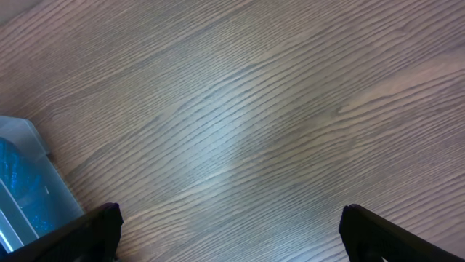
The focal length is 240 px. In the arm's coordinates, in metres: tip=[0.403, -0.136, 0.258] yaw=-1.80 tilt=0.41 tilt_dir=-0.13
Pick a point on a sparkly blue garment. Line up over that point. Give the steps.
Sparkly blue garment: pixel (19, 174)
Where the gripper would land: (238, 149)
Error right in the picture ~ -0.297 m
Error up in the picture ~ -0.032 m
Picture right, in the arm's axes = (cos(yaw), sin(yaw)) = (cos(-1.80), sin(-1.80)) = (-0.227, -0.974)
Picture up, in the arm's axes = (-sin(yaw), cos(yaw)) = (0.974, -0.227)
Move = error right * picture right + error up * picture up = -0.297 * (-0.227, -0.974) + (-0.032) * (0.974, -0.227) = (0.036, 0.297) m
Target = tip + move = (0.403, -0.136) + (0.036, 0.297) = (0.439, 0.161) m
Distance to move = sqrt(0.036**2 + 0.297**2) = 0.299 m
Lined up to begin with (within 0.02 m)? 0.299 >= 0.02, so no
